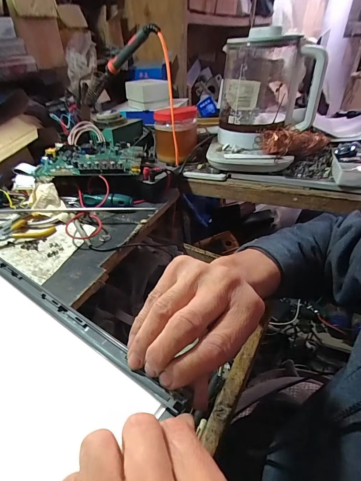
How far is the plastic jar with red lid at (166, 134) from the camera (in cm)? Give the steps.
Edge pixels: (174, 107), (174, 164)
True size ≈ 12.7 cm
Size in the image = 164 − 107 = 57 px
Focal length ≈ 290 px
Distance from the camera = focal length × true size ÷ size in the image = 290 × 12.7 ÷ 57 = 64.6 cm
